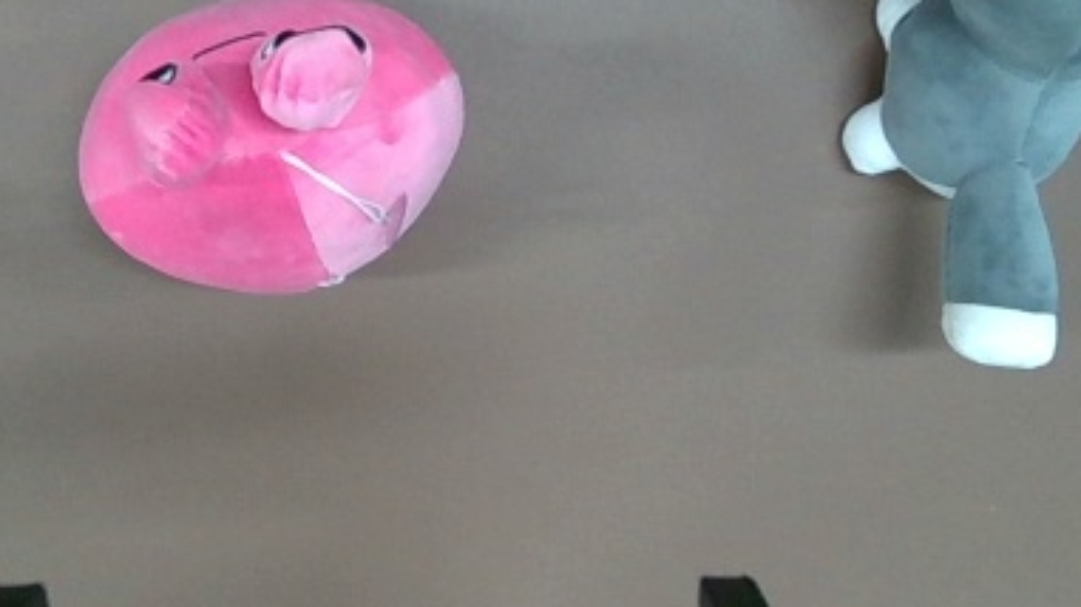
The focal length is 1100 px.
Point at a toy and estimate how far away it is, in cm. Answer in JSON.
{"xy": [276, 131], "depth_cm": 47.1}
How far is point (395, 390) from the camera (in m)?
0.648
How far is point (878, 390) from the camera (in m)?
0.648
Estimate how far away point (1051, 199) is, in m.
0.630
